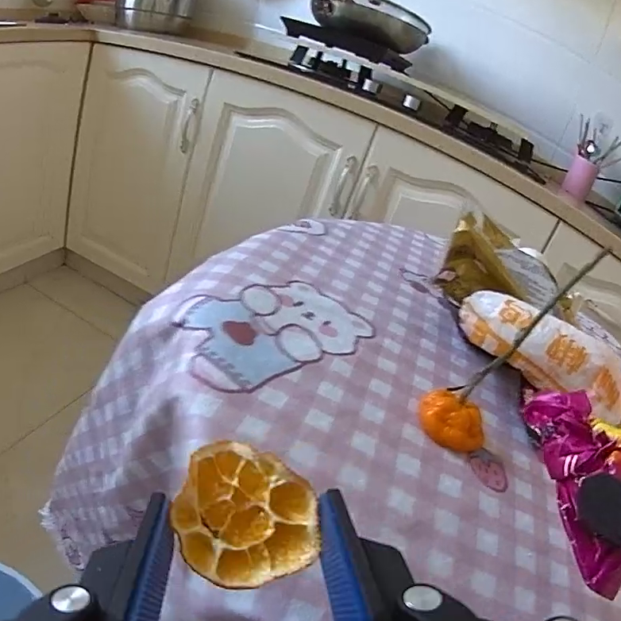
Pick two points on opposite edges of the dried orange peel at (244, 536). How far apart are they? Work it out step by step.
Physical size ≈ 3.8 cm
Endpoints: (244, 443), (244, 588)
Size in pixels = 588 - 443 = 145 px
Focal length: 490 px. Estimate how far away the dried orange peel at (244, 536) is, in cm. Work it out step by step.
Distance = focal length * physical size / size in pixels = 490 * 3.8 / 145 = 12.8 cm
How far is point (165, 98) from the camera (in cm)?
105.9
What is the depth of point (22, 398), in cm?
109.9
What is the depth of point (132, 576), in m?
0.083
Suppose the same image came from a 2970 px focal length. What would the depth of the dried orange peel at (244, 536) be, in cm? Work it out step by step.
Distance = focal length * physical size / size in pixels = 2970 * 3.8 / 145 = 77.8 cm
